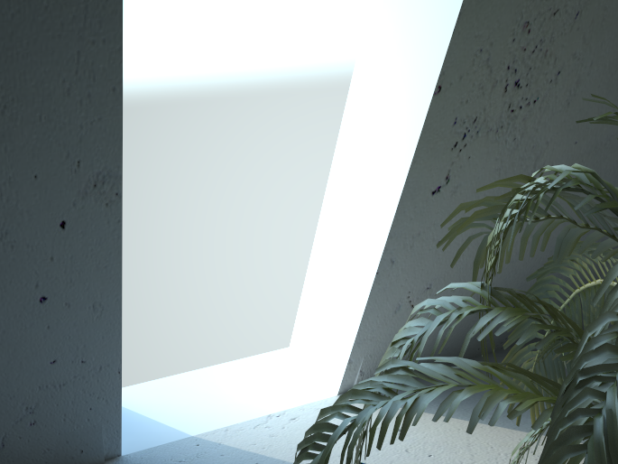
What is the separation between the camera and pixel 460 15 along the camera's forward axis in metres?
1.60

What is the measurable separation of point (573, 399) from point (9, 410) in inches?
59.1

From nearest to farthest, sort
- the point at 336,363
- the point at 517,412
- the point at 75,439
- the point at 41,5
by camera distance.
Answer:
the point at 517,412 < the point at 41,5 < the point at 75,439 < the point at 336,363

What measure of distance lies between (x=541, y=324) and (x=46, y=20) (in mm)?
872

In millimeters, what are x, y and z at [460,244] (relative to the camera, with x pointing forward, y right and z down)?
(2165, 414, 33)

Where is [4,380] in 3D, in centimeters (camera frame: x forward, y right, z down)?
(181, -67, 33)

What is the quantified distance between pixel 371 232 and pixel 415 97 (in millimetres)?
436

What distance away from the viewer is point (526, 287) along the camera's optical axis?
2.49 meters

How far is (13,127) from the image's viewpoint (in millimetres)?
1378

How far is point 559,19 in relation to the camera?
1714 mm

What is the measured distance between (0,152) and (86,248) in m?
0.30

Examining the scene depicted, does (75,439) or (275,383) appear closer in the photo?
(75,439)

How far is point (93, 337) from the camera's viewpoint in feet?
6.00

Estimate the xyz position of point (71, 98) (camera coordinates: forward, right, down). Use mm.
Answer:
(1383, -400, -225)

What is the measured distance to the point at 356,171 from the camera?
2.11 m

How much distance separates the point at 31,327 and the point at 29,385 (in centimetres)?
20

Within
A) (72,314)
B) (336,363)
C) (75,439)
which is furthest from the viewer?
(336,363)

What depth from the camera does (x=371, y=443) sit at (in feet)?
2.92

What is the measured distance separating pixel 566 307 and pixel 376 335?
38.8 inches

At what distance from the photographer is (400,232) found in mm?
2018

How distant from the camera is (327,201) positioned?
231 centimetres

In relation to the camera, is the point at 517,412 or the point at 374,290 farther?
the point at 374,290

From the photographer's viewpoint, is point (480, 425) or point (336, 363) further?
point (336, 363)
